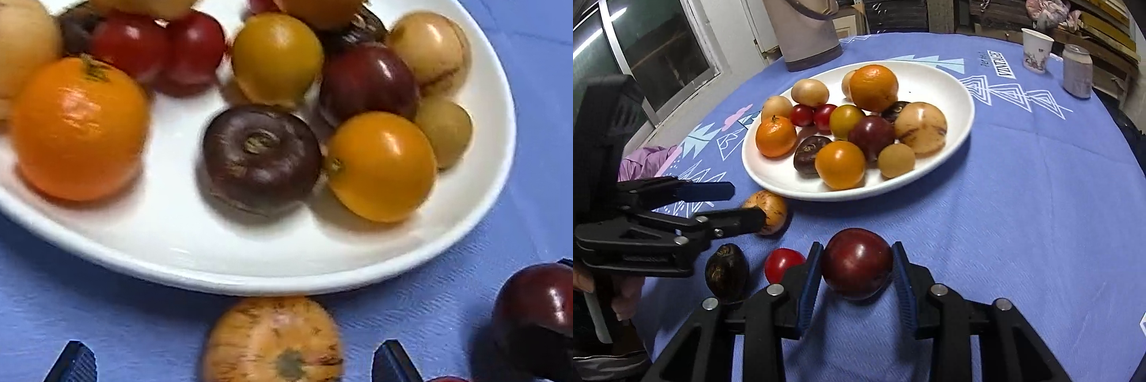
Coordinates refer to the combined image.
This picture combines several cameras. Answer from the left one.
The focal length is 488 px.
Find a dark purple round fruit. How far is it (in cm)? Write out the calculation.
Location: (262, 159)
Opposite edges: (201, 154), (321, 169)
Size in pixels = sqrt((321 - 201)^2 + (169 - 154)^2) = 121 px
Real size: about 4.0 cm
Distance = focal length * real size / size in pixels = 488 * 4.0 / 121 = 16.1 cm
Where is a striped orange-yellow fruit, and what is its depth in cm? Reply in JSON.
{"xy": [271, 363], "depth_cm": 12.2}
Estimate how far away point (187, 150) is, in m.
0.181
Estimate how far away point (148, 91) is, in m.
0.192
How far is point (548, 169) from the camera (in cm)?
22.5
